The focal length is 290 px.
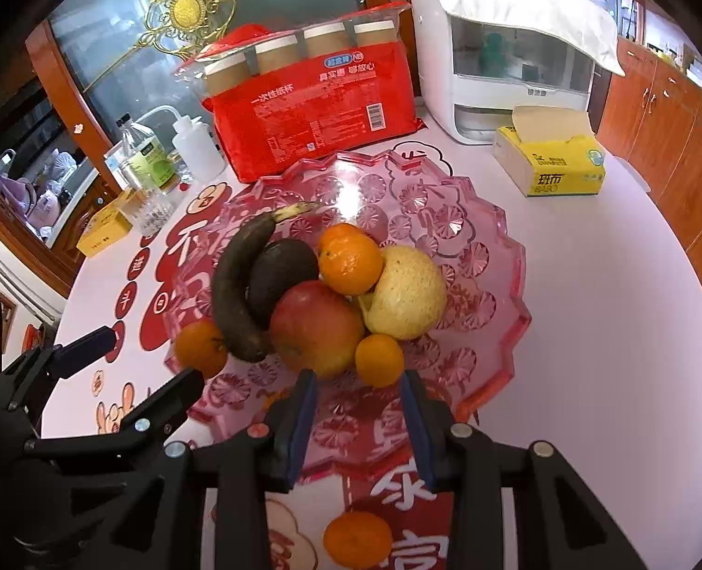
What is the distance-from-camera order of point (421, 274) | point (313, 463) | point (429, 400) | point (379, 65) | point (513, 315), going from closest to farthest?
point (429, 400) < point (313, 463) < point (513, 315) < point (421, 274) < point (379, 65)

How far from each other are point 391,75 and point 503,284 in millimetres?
315

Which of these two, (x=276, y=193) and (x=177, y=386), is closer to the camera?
(x=177, y=386)

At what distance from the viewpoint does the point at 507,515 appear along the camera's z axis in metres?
0.13

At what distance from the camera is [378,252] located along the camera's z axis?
17.2 cm

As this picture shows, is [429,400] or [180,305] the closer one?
[429,400]

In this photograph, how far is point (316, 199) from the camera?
27.4cm

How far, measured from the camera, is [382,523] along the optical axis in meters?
0.13

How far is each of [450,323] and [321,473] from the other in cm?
12.9

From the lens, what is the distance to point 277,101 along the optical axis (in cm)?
29.0

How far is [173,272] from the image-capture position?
322mm

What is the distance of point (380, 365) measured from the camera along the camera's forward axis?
0.17 meters

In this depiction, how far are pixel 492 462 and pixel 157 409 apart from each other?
12.4 cm

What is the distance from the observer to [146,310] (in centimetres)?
29.8

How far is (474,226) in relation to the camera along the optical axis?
201mm

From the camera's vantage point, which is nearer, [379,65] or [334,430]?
[334,430]

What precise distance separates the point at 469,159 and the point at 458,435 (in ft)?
1.18

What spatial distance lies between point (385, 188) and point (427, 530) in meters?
0.29

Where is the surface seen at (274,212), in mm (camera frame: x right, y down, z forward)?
(-66, -63, 232)

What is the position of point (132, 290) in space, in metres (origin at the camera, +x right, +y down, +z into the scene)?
(-0.324, 0.001, 0.328)

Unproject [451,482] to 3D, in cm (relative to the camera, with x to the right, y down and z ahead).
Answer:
(2.8, 5.5, 6.1)

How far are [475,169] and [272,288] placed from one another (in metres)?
0.29

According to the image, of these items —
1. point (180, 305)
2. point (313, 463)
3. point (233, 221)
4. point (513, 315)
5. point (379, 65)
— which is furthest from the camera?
point (379, 65)
